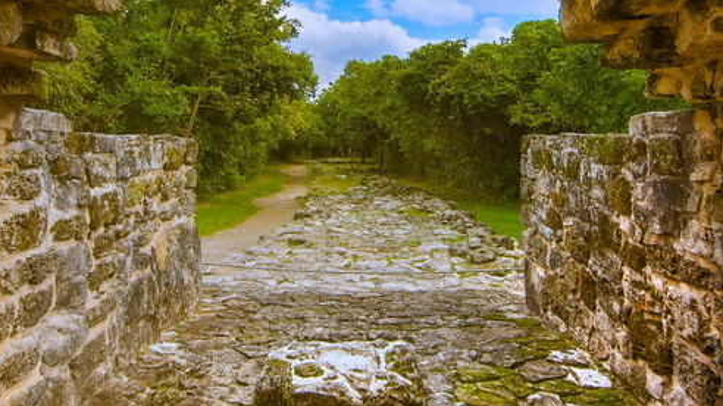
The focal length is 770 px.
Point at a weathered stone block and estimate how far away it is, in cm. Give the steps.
Position in the image: (340, 386)
Edge pixels: (254, 390), (419, 383)
Apparent size = √((419 - 254)² + (390 - 383)²) = 165 px
True size ≈ 48.8 cm
Depth = focal length · true size / apparent size = 770 · 48.8 / 165 = 227.7 cm
